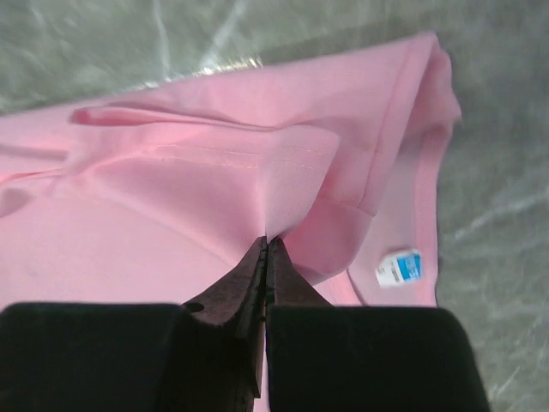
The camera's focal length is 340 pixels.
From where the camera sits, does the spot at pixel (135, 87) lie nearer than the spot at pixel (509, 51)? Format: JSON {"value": false}
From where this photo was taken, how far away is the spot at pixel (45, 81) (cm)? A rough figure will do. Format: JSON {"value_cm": 21}
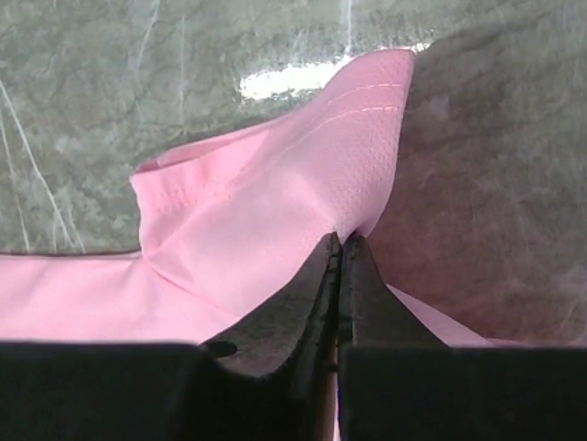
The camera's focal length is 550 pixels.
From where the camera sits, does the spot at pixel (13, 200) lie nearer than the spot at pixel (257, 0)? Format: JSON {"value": false}
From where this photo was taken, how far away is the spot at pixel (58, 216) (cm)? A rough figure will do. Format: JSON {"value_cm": 31}
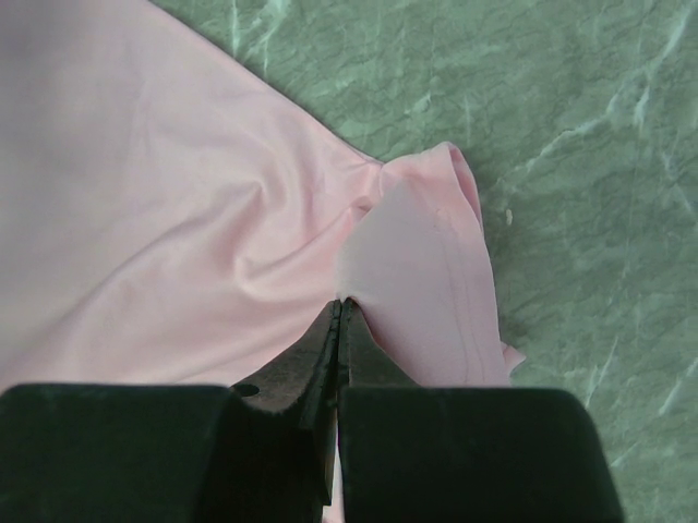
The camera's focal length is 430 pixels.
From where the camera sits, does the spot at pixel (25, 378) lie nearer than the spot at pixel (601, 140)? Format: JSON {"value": false}
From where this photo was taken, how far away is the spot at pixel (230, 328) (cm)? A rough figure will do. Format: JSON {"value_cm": 28}
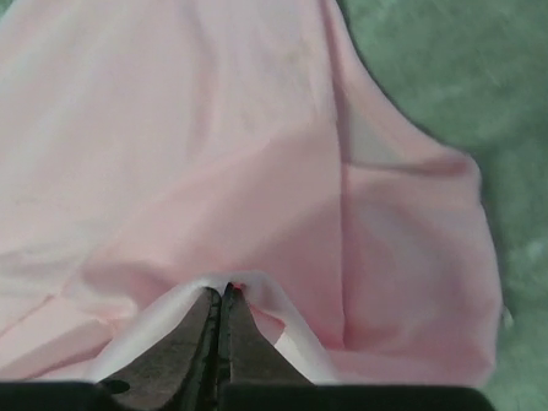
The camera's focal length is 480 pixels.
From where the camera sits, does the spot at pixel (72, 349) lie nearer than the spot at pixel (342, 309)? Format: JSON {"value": false}
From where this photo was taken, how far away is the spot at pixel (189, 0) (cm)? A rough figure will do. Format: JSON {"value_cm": 21}
